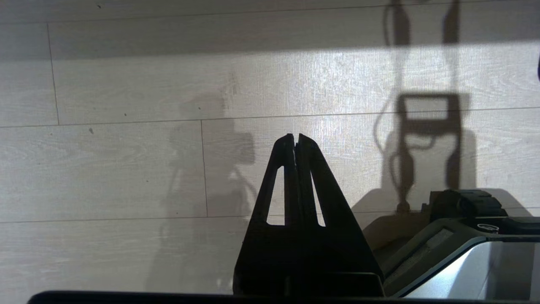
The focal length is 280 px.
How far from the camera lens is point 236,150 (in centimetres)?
54.0

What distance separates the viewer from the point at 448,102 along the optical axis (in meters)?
0.524

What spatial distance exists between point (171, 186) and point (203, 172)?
0.236 feet

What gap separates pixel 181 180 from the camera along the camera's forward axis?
21.60 inches

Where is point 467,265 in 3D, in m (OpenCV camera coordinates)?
(0.218, 0.125, 0.303)

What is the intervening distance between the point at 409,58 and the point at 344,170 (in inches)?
9.59

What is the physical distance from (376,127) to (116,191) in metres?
0.537

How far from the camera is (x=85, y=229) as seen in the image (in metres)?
0.563

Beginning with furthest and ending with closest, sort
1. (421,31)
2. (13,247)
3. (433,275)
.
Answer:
(13,247), (421,31), (433,275)

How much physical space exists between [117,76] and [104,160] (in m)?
0.168

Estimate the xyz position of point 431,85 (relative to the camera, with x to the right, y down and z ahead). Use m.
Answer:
(0.303, -0.130, 0.521)

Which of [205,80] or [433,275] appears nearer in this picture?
[433,275]

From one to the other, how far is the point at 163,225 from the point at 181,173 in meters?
0.117

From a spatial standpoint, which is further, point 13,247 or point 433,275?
point 13,247

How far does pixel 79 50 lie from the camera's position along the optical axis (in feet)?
1.719

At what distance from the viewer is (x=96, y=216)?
560 millimetres

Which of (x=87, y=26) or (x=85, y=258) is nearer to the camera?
(x=87, y=26)

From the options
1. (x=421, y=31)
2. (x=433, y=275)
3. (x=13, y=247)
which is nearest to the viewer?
(x=433, y=275)

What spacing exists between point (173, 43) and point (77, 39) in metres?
0.186

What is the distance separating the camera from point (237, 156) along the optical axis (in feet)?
1.777

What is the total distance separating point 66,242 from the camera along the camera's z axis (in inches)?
22.33

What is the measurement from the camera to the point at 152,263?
56.8cm

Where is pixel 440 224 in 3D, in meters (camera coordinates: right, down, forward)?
(0.225, 0.095, 0.364)
